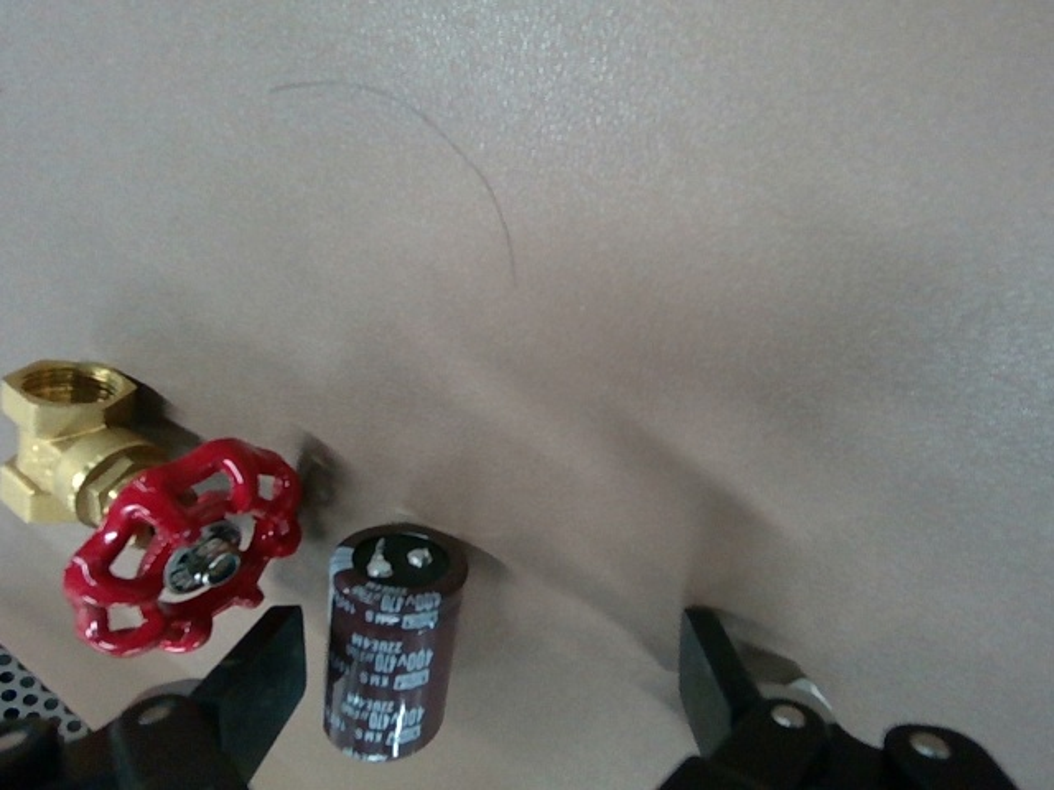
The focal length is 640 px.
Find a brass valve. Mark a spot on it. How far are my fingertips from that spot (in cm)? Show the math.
Where the fingertips would meet: pixel (492, 643), depth ~ 16.4 cm
Brass valve: pixel (71, 410), depth ~ 14.4 cm
Ahead = object depth - fingertip depth = 14.4 - 16.4 = -2.0 cm
Right of the fingertips ~ -9.5 cm
Down from the fingertips ~ -6.0 cm
Distance = sqrt(ahead**2 + right**2 + down**2) = sqrt((-2.0)**2 + (-9.5)**2 + (-6.0)**2) = 11.4 cm
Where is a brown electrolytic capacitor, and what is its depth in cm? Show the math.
Position in the image: (397, 575)
Edges: (330, 640), (454, 645)
Size in pixels = sqrt((454 - 330)**2 + (645 - 640)**2) = 124 px
Real size ~ 2.7 cm
Distance from the camera = focal length * real size / size in pixels = 640 * 2.7 / 124 = 13.9 cm
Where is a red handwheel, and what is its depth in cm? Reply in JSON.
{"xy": [195, 571], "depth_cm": 13.4}
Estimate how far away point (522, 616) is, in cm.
15.6
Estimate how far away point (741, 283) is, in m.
0.121
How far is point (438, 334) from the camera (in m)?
0.139
